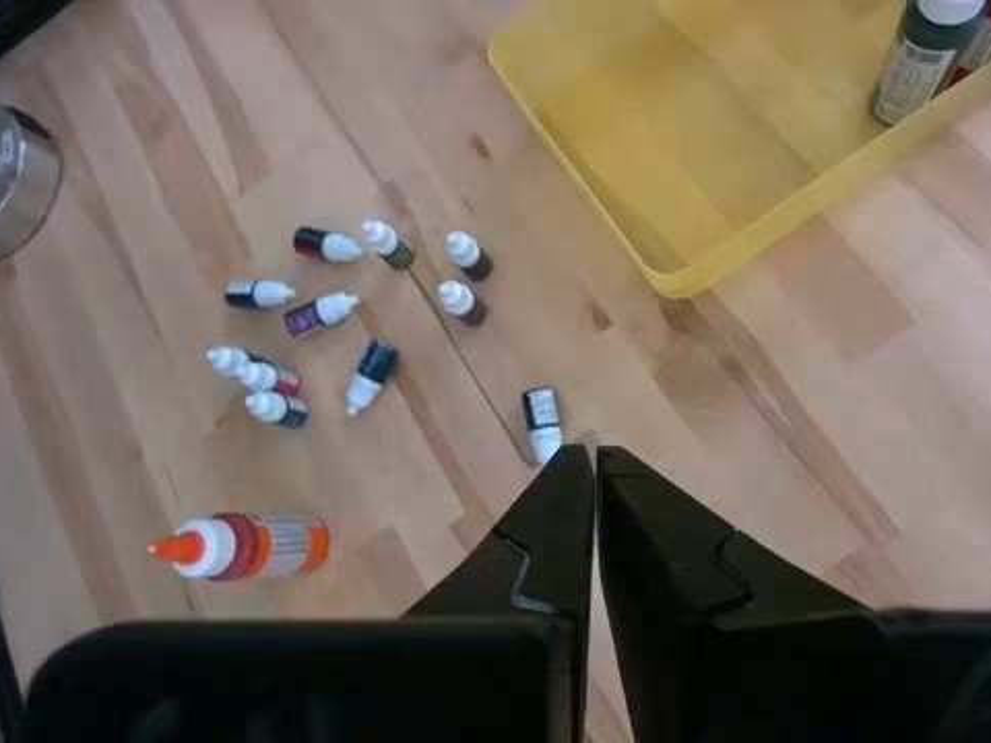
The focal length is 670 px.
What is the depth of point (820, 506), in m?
0.346
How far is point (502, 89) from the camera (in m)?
0.451
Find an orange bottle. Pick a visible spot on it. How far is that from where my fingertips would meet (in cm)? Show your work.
Where the fingertips would meet: pixel (603, 482), depth ≈ 10.9 cm
Orange bottle: pixel (228, 545), depth ≈ 32.6 cm
Forward = object depth − fingertip depth = 32.6 − 10.9 = 21.7 cm
Right of the fingertips ≈ -16.1 cm
Down from the fingertips ≈ 6.8 cm
Distance = √(forward² + right² + down²) = √(21.7² + (-16.1)² + 6.8²) = 27.9 cm
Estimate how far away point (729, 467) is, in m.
0.361
